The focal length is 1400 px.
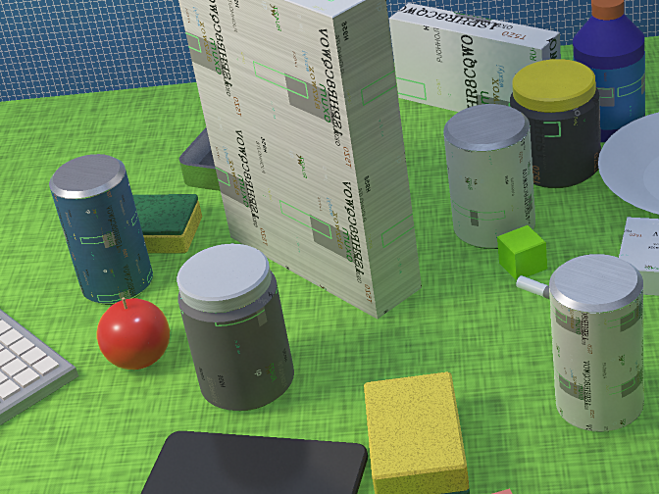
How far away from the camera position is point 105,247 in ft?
3.958

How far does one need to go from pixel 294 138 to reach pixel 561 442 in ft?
1.061

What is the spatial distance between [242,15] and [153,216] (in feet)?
0.891

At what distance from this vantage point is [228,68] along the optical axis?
1.157 metres

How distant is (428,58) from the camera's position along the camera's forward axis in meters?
1.417

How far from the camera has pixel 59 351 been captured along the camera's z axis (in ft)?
3.948

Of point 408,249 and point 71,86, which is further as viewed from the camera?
point 71,86

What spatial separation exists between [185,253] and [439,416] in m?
0.364

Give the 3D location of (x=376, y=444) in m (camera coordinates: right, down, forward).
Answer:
(0.034, 0.143, 1.011)

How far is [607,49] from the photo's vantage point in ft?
4.247

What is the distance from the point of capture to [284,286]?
123.4 cm

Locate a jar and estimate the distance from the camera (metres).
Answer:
(235, 326), 1.052 metres

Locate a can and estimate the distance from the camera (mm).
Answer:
(489, 172), 1184 mm

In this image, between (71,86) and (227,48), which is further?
(71,86)

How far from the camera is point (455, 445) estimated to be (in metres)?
0.999

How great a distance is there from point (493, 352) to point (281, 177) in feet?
0.759

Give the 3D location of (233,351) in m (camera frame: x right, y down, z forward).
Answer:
(-0.073, 0.079, 1.065)

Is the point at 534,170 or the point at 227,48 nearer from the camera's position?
the point at 227,48

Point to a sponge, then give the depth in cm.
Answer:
(416, 436), 101.2 cm

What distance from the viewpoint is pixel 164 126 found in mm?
1492
